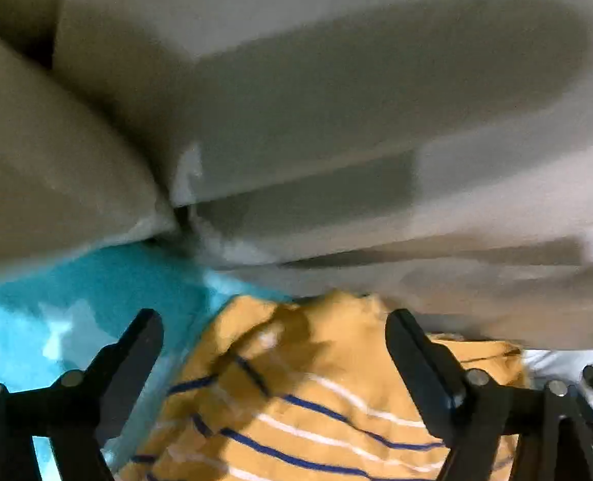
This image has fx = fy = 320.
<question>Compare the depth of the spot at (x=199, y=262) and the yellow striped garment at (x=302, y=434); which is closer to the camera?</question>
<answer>The yellow striped garment at (x=302, y=434).</answer>
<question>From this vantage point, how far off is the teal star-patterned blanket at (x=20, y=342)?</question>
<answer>15.0 cm.</answer>
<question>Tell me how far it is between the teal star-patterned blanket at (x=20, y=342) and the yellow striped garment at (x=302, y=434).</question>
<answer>21.1 cm.</answer>
